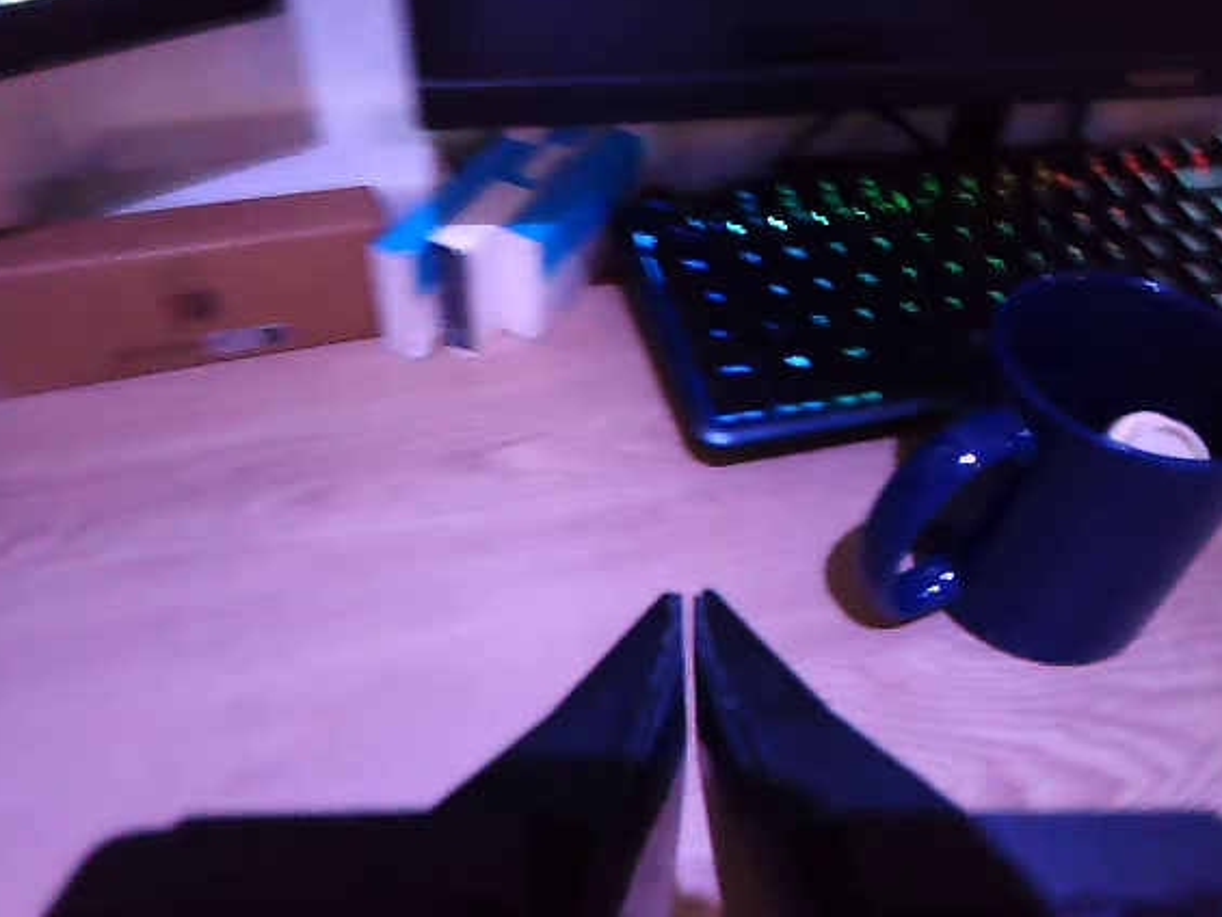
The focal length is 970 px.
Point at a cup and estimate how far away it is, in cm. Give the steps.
Pixel: (1026, 526)
Opposite edges: (976, 633), (1190, 298)
Apparent span = √((1190 - 976)² + (633 - 298)²) = 398 px
Real span ≈ 12.2 cm
Depth = focal length · real span / apparent span = 970 · 12.2 / 398 = 29.7 cm
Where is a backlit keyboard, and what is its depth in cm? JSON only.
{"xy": [816, 299], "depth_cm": 37.6}
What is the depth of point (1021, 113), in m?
0.476
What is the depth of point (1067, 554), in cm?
27.8
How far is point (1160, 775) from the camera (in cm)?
28.9
